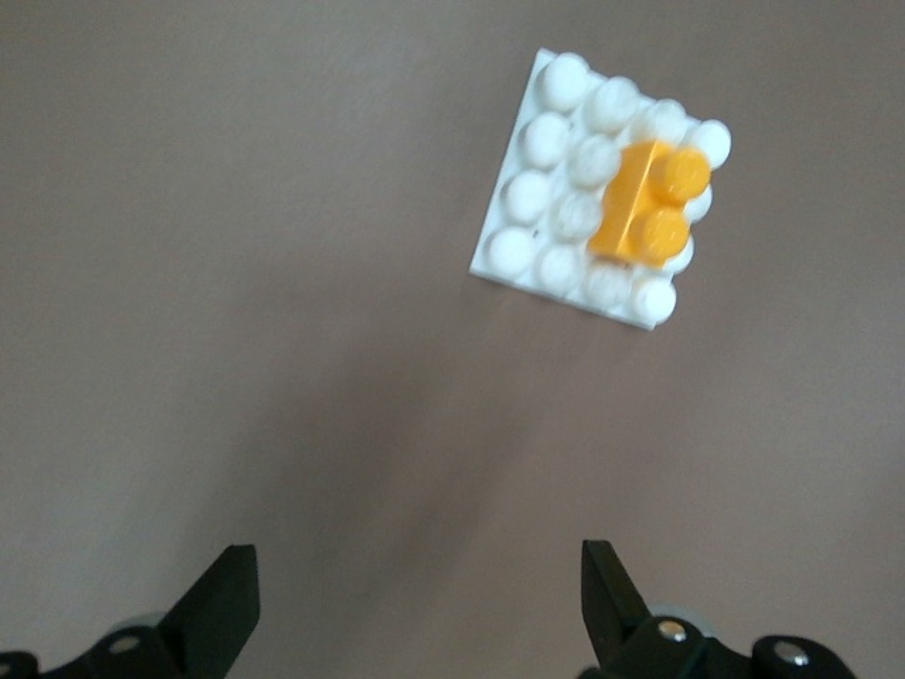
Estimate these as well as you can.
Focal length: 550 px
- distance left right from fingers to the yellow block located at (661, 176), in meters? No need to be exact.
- 0.12 m right, approximately.
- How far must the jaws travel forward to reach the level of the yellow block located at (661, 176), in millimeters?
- The yellow block located at (661, 176) is 131 mm ahead.
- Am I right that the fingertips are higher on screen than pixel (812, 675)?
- Yes.
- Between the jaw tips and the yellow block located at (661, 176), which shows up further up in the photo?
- In the photo, the yellow block located at (661, 176) appears further up.
